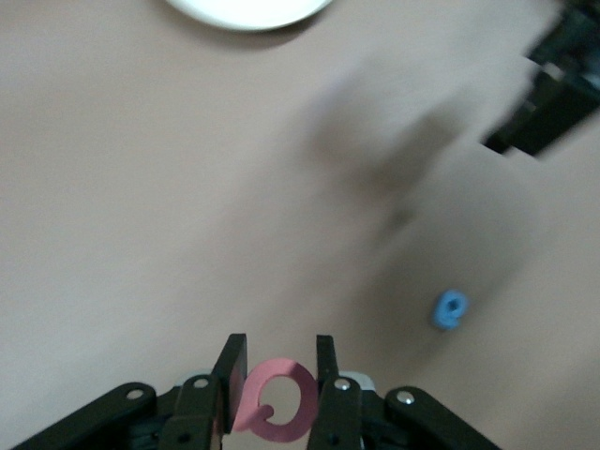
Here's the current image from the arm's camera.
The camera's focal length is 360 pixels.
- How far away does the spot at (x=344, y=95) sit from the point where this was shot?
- Roughly 356 mm.
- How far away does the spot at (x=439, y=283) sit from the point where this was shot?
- Roughly 352 mm.
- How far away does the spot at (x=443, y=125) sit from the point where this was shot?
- Roughly 368 mm.
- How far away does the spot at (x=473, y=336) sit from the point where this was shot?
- Roughly 353 mm.
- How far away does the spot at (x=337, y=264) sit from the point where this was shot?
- Roughly 340 mm.
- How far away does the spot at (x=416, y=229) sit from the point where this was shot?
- Roughly 354 mm.
